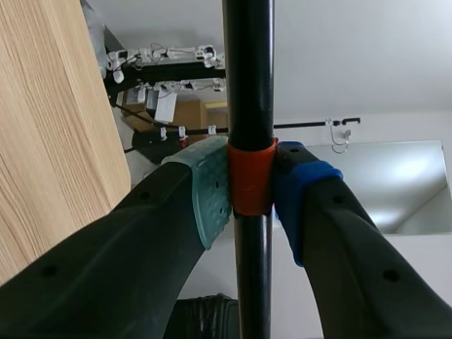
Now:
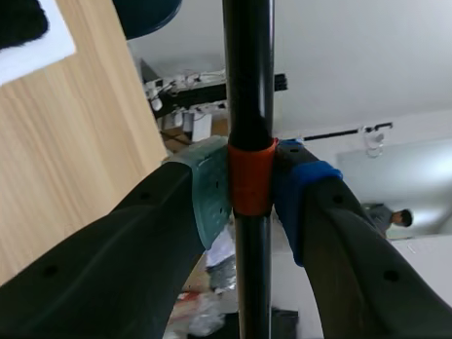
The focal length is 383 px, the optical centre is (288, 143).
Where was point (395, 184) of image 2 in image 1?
[357, 182]
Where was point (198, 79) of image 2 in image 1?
[165, 54]
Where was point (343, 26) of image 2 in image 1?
[320, 16]
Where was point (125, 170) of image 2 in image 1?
[60, 127]
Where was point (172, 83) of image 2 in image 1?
[137, 56]
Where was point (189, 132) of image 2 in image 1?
[152, 110]
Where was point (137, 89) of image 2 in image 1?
[85, 39]
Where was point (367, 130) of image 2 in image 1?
[335, 123]
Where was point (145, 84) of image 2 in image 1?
[108, 55]
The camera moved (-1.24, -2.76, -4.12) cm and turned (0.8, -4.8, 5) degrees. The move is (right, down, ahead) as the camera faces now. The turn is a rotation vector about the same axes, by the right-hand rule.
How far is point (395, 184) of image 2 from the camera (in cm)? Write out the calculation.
Same point in image 1: (357, 182)
Lens distortion: small
Without the rotation = (357, 182) rotated by (-0.8, 4.8, -5) degrees = (394, 180)
Disparity in y = 180 - 184 = -4 px, too small to triangulate
Depth ≈ 245.0 cm
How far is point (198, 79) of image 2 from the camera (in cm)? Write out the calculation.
Same point in image 1: (165, 54)
Lens distortion: small
Without the rotation = (165, 54) rotated by (-0.8, 4.8, -5) degrees = (193, 71)
Disparity in y = 71 - 79 = -8 px, too small to triangulate
Depth ≈ 177.8 cm
